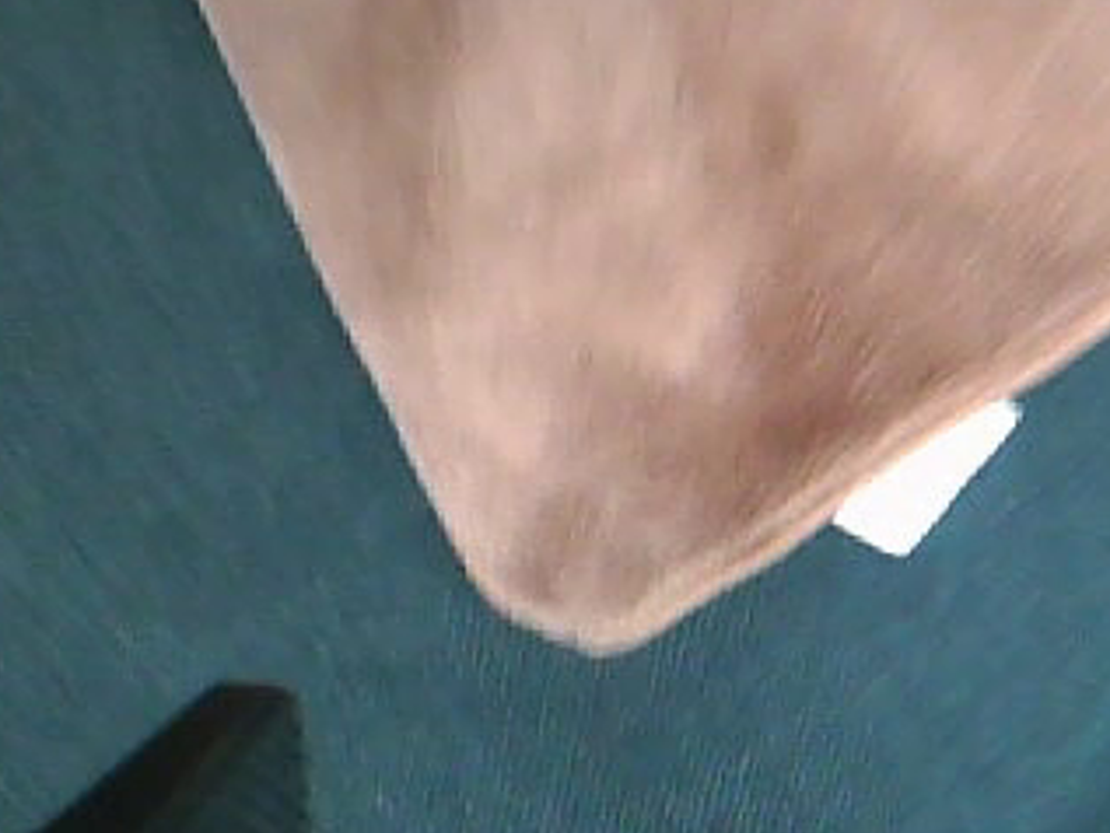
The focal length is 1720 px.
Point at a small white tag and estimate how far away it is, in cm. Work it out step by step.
Position in the image: (891, 512)
Endpoints: (862, 541), (1003, 399)
Size in pixels = √((1003 − 862)² + (541 − 399)²) = 200 px
Physical size ≈ 3.2 cm
Depth = focal length × physical size / size in pixels = 1720 × 3.2 / 200 = 27.5 cm
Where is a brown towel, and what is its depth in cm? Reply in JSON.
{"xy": [768, 5], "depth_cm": 24.2}
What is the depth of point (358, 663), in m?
0.278
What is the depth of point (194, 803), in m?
0.097
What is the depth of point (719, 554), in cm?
26.9
